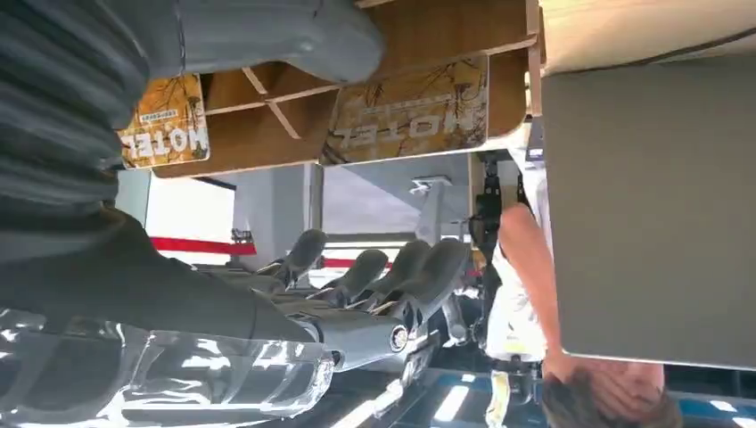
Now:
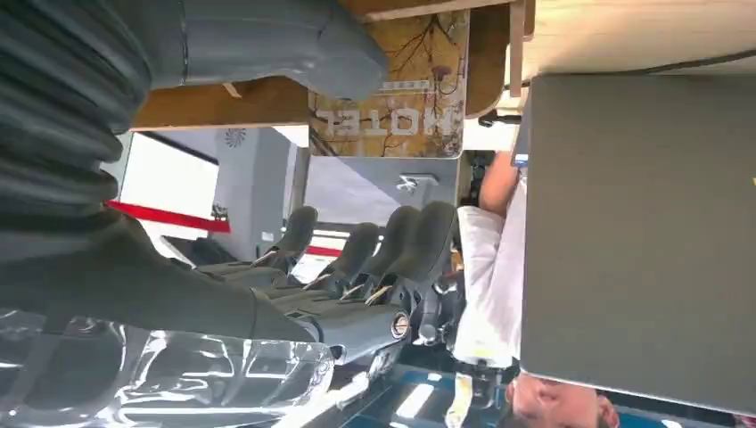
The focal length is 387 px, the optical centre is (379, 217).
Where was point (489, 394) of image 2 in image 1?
[527, 389]
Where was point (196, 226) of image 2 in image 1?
[220, 251]
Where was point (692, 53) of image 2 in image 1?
[691, 39]
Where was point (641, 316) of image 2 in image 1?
[671, 293]
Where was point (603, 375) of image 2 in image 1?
[642, 351]
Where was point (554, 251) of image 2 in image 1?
[581, 240]
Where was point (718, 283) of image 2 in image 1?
[742, 254]
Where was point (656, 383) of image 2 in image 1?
[694, 354]
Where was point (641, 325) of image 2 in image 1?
[672, 301]
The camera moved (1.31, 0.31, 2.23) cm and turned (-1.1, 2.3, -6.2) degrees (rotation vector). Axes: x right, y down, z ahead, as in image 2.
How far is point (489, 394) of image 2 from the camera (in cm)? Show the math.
Match in image 1: (527, 389)
Lens distortion: small
Without the rotation = (527, 389) rotated by (1.1, -2.3, 6.2) degrees = (490, 392)
Shift in y = 392 - 394 = -2 px, too small to triangulate
Depth ~ 207.2 cm
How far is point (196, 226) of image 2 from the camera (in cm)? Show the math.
Match in image 1: (220, 251)
Lens distortion: small
Without the rotation = (220, 251) rotated by (1.1, -2.3, 6.2) degrees = (199, 226)
Shift in x = 199 - 196 = 3 px, too small to triangulate
Depth ~ 140.7 cm
